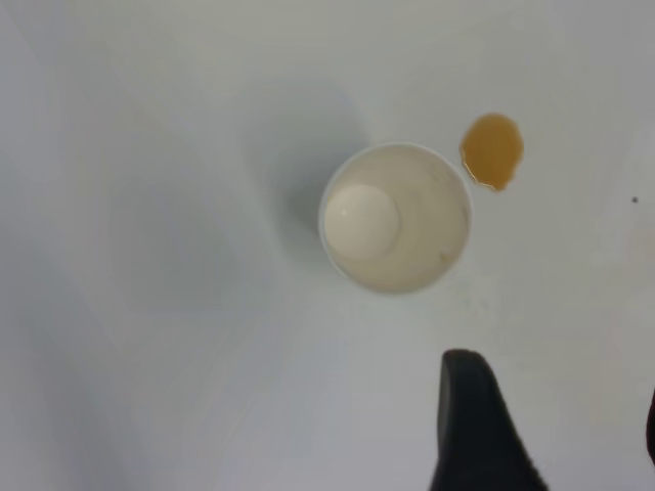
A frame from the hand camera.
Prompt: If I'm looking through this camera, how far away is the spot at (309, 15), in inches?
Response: The camera is 18.1 in from the spot at (309, 15).

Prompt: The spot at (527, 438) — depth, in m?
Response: It's roughly 0.491 m from the lens.

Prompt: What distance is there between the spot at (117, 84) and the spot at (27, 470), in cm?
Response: Just about 27.7 cm.

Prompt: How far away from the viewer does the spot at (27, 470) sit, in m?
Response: 0.441 m or so.

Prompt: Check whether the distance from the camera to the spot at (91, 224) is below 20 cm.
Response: no

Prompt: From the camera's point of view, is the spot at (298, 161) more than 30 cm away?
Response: yes

